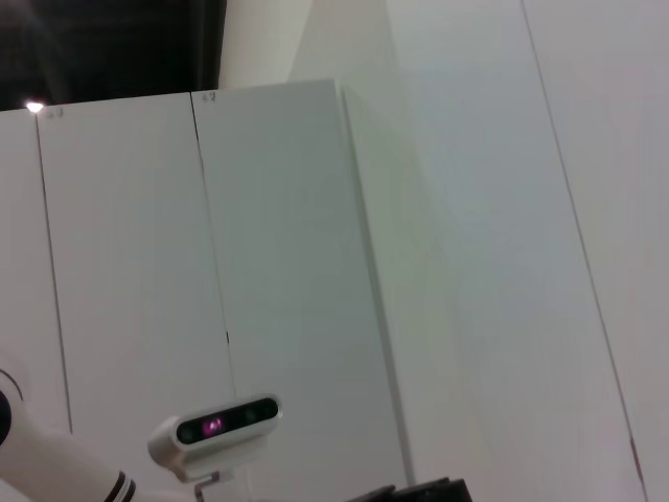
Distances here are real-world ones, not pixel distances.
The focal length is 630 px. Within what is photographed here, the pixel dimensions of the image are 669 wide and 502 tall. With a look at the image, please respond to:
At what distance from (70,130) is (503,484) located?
1097mm

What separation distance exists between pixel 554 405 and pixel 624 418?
0.385 ft

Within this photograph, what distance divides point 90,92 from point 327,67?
2.270 m

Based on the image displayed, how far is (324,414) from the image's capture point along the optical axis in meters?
1.290

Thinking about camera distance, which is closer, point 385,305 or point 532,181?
point 532,181

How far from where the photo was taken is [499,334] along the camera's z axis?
34.59 inches

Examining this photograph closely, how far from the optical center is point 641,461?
65.4cm

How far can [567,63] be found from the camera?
0.675 m

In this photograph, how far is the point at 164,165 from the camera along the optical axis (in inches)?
53.51

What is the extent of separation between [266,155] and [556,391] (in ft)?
2.737

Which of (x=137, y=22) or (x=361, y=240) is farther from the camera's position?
(x=137, y=22)

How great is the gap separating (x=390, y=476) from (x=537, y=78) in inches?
33.78

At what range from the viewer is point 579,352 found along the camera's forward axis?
72.1 cm

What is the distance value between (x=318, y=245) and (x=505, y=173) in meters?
0.606

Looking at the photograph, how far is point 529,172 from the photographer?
761mm

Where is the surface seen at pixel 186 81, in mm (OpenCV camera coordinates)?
(-772, -859, 3174)

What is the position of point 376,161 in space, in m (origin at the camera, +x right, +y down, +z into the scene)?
(0.069, -0.179, 1.233)

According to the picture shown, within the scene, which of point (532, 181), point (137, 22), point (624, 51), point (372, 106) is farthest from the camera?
point (137, 22)

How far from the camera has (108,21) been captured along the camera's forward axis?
10.154 feet

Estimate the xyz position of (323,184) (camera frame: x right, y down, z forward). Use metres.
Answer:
(-0.039, -0.150, 1.377)

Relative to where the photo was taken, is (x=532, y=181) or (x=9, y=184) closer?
(x=532, y=181)

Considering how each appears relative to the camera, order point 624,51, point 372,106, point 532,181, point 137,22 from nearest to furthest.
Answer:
point 624,51
point 532,181
point 372,106
point 137,22

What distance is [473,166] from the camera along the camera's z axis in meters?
0.884
